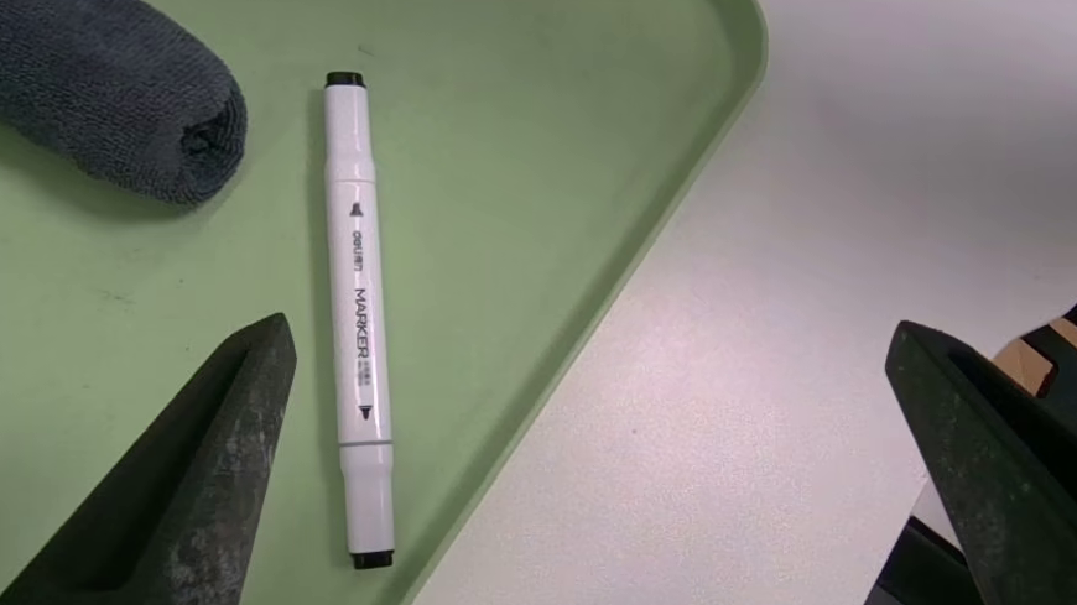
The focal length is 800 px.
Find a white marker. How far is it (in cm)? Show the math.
Location: (348, 172)
Endpoints: (344, 72), (372, 567)
Span in the image = sqrt((372 - 344)**2 + (567 - 72)**2) = 496 px
Physical span ~ 15.3 cm
Depth = focal length * physical span / span in the image = 800 * 15.3 / 496 = 24.7 cm
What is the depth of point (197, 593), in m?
0.085
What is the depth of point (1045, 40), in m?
0.339
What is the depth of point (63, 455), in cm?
23.0
